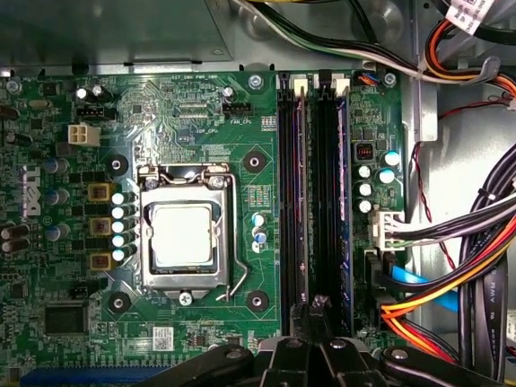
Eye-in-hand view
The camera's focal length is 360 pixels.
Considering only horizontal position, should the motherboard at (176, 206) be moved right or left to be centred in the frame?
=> right
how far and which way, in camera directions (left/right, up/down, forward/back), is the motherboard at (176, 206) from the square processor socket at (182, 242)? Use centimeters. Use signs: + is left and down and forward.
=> +0.4, -1.9, +0.1
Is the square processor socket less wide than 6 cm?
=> Yep.
